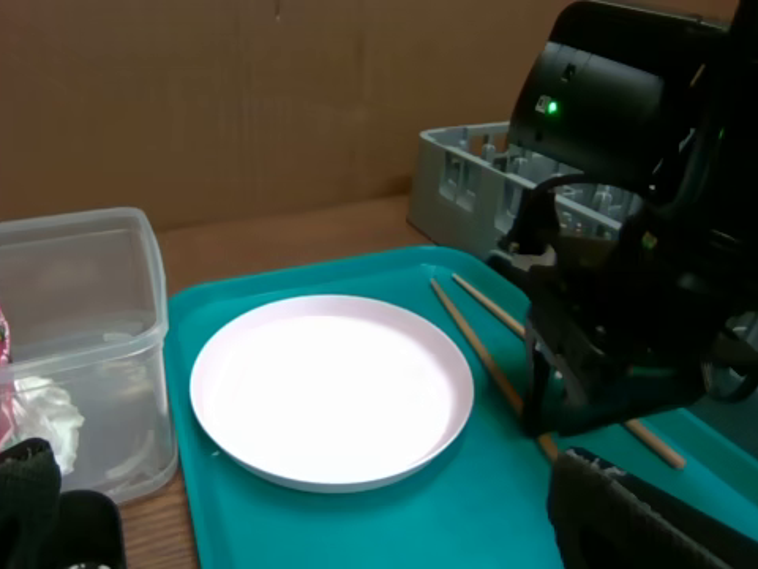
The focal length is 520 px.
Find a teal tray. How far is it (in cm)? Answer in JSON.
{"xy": [460, 516], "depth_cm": 27.5}
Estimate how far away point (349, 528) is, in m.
0.27
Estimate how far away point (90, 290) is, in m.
0.40
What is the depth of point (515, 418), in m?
0.34
